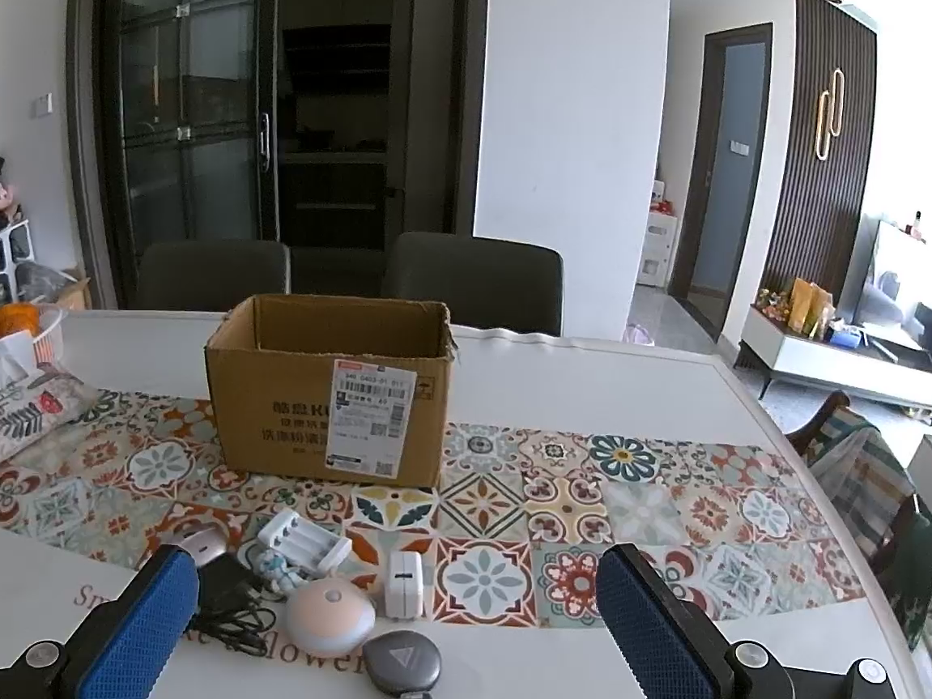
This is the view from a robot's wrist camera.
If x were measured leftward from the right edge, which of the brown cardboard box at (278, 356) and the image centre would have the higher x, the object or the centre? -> The object
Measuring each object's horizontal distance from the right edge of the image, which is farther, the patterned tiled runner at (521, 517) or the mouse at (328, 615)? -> The mouse
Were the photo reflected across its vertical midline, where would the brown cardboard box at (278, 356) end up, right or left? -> Right
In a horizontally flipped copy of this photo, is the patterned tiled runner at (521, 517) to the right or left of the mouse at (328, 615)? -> Left
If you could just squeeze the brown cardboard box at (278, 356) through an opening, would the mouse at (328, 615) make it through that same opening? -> Yes
